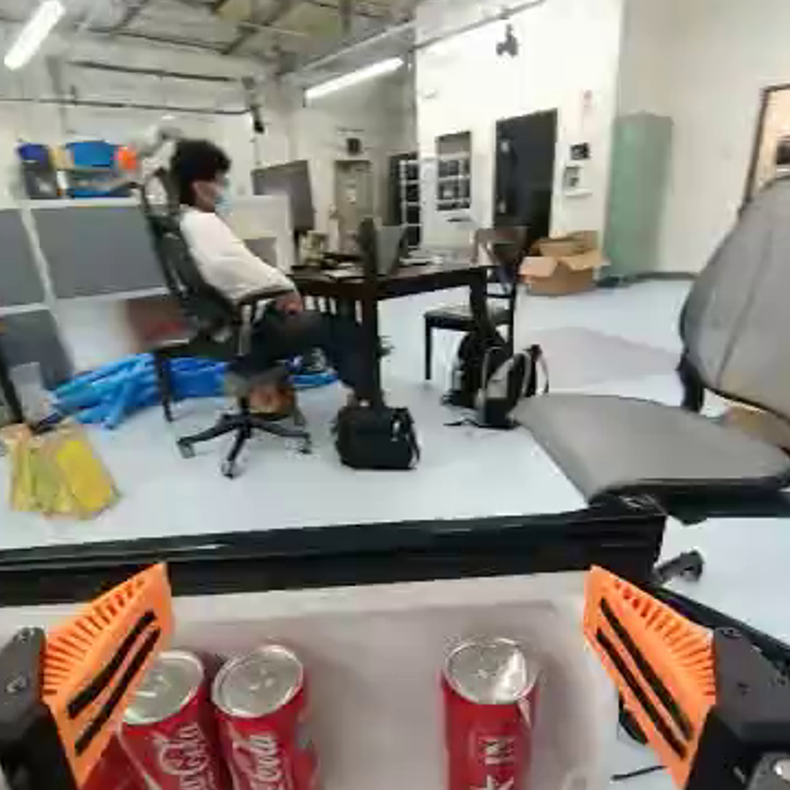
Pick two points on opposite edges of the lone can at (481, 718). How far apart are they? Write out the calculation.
True span ≈ 4.9 cm
Edge pixels: (446, 718), (534, 718)
Span in pixels = 534 - 446 = 88 px
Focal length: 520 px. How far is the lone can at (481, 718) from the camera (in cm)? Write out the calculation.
Distance from the camera = focal length × true span / span in pixels = 520 × 4.9 / 88 = 29.0 cm
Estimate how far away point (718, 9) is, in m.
5.197
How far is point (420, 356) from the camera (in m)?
4.146
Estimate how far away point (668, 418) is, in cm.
115.8
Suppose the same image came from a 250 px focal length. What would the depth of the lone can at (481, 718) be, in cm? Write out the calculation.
Distance from the camera = focal length × true span / span in pixels = 250 × 4.9 / 88 = 13.9 cm
